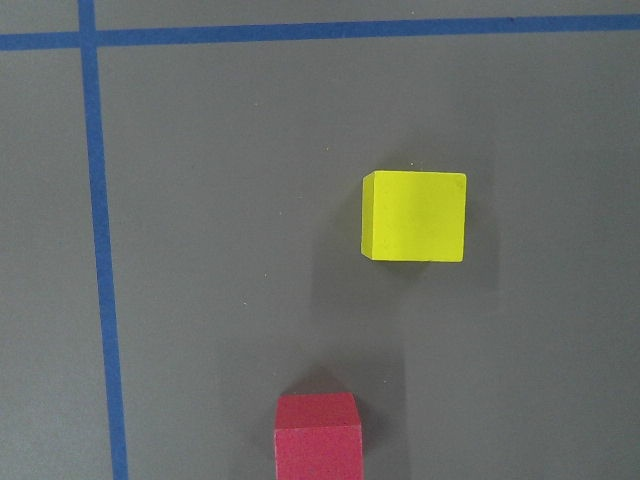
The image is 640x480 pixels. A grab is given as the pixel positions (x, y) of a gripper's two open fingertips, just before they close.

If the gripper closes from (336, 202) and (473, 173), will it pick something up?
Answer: Yes

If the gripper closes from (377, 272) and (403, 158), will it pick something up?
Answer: Yes

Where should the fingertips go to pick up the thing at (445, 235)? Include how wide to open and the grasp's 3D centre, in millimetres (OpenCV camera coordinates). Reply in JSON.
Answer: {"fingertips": [[368, 273], [446, 158]], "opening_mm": 85, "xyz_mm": [53, -16, 285]}

